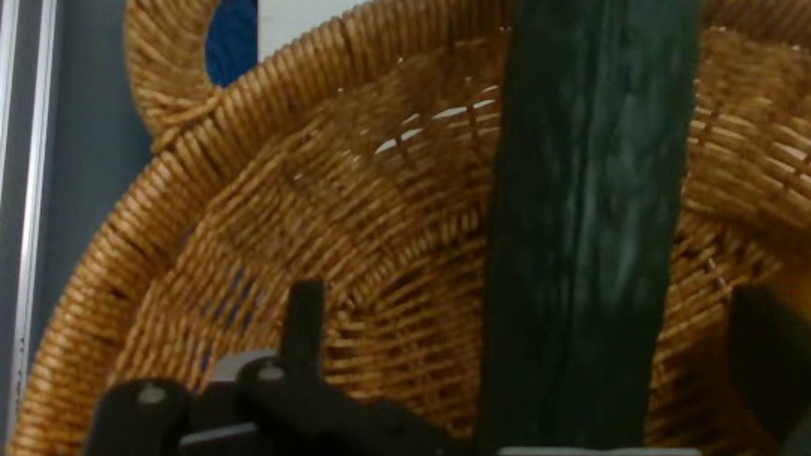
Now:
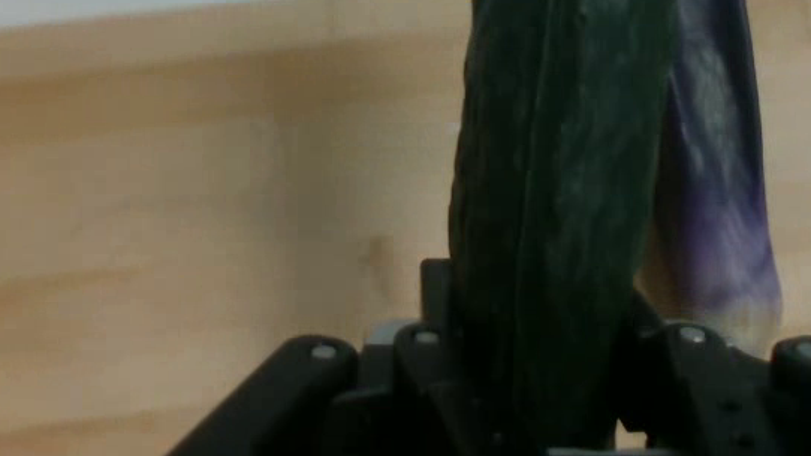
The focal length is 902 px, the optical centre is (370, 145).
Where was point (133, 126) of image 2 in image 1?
out of view
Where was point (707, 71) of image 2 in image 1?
out of view
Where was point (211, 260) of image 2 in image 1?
out of view
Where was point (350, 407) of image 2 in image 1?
moved
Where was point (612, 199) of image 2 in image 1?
moved
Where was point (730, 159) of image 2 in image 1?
out of view
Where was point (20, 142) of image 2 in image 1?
out of view
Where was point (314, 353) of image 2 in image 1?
on the gripper
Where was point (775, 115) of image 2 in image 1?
out of view
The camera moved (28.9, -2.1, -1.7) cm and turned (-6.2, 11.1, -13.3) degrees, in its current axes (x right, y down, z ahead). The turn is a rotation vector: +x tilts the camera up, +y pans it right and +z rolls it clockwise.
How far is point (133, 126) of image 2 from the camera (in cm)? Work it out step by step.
In image 1: out of view, so can't triangulate
Depth ~ 32.2 cm
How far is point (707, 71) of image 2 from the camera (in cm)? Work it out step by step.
In image 1: out of view, so can't triangulate
Depth ~ 28.5 cm
